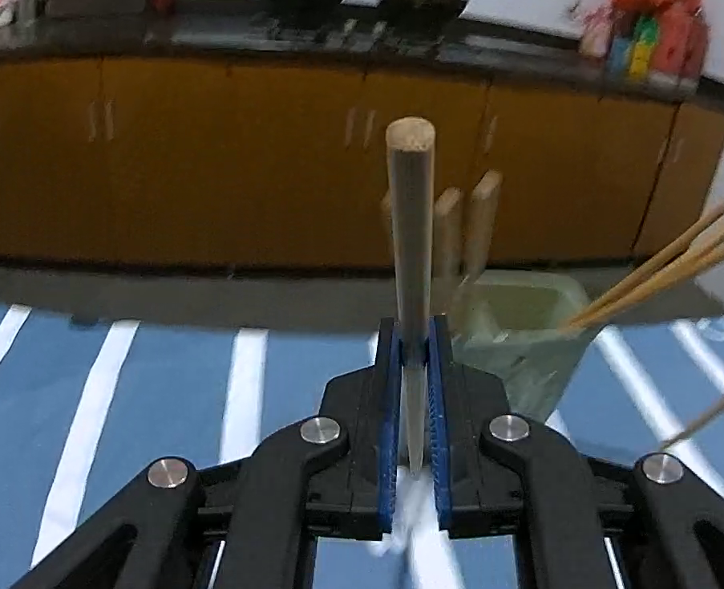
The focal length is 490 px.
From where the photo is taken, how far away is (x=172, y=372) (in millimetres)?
422

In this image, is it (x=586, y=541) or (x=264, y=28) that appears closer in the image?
(x=586, y=541)

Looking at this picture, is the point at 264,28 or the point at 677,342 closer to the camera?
the point at 677,342

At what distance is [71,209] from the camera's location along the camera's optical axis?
1350 millimetres

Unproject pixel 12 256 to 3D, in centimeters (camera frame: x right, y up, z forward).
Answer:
(-122.2, 6.9, 140.8)

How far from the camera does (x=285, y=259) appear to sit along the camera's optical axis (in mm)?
1587

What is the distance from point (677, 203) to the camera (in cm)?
172.2

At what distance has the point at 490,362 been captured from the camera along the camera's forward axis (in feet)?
1.001

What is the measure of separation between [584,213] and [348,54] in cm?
102.9

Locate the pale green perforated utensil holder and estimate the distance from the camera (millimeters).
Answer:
(520, 341), 296 millimeters

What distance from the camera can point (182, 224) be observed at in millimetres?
1449

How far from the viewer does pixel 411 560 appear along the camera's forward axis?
307 millimetres

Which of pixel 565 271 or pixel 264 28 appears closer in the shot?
pixel 264 28

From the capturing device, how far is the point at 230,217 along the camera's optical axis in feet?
4.796

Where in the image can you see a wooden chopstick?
[410, 241]

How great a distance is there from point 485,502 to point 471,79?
143.4cm

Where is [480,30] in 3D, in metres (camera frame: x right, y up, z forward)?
(0.466, 1.049, 1.735)

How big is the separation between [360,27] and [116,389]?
139.2 cm

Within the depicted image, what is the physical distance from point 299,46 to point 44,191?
35.96 inches
